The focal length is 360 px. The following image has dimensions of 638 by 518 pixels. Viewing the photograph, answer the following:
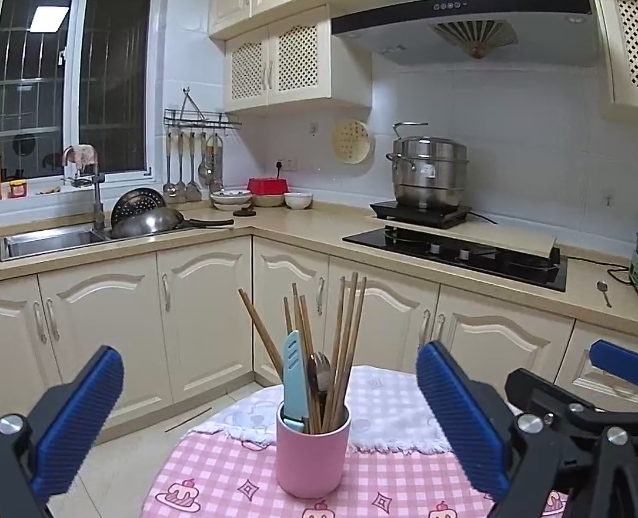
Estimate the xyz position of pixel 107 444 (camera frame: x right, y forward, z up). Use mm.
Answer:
(-805, 1114, -752)

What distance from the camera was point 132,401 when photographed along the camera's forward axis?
3.876 ft

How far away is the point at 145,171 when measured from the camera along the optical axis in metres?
1.678

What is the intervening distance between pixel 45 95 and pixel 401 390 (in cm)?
178.9

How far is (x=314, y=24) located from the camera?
4.410 ft

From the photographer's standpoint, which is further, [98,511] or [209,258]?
[209,258]

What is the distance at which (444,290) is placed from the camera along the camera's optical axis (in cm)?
97.7

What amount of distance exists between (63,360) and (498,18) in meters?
1.727

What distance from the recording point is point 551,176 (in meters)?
1.168

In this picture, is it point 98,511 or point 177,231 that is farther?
point 177,231

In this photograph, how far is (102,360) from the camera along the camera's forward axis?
93 millimetres

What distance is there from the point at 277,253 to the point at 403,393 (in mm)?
917

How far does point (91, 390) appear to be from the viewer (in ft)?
0.271

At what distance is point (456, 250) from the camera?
1.064 m

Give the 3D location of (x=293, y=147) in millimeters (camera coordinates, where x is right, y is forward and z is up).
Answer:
(-138, 1991, 632)

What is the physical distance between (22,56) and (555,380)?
2.330 metres

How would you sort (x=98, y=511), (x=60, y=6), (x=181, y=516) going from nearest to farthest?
(x=181, y=516) < (x=98, y=511) < (x=60, y=6)

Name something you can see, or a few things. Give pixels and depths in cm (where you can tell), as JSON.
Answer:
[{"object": "dark metal spoon", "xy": [319, 376], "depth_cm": 40.8}, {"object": "sink", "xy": [54, 241]}, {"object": "hob", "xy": [460, 252], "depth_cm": 103.0}, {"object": "pink cup", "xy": [313, 452], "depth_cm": 33.7}]
